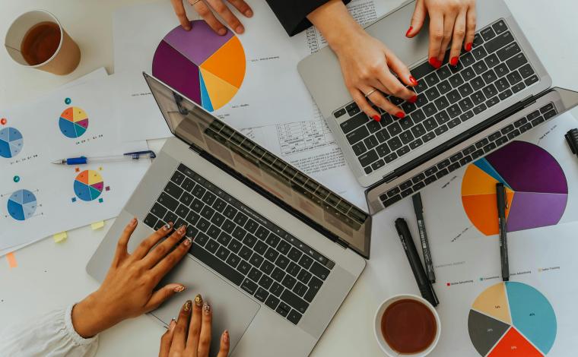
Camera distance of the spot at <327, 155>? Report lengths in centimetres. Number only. 91.5
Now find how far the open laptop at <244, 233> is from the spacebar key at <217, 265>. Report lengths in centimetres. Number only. 6.0
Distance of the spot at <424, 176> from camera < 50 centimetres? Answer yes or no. no
